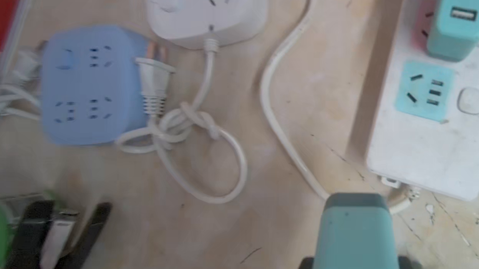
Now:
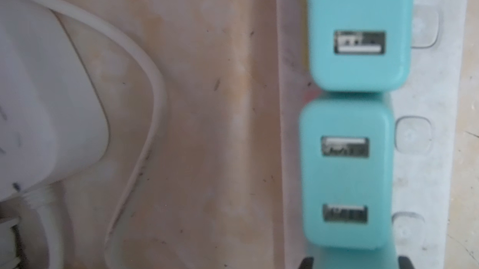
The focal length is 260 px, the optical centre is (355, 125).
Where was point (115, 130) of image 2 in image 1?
[269, 21]
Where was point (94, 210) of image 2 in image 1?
[231, 74]
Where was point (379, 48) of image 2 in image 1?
out of view
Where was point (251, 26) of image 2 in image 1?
out of view
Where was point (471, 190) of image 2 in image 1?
out of view
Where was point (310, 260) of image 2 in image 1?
on the gripper
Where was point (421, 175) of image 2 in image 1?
out of view
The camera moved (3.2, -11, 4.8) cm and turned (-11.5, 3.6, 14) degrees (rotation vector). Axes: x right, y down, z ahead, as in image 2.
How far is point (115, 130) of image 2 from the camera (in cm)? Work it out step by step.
In image 1: (269, 21)
Lens distortion: small, but non-square pixels can throw off triangulation
Estimated depth ≈ 15.8 cm
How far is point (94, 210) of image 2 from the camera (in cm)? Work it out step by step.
In image 1: (231, 74)
Lens distortion: small, but non-square pixels can throw off triangulation
Estimated depth ≈ 17.0 cm
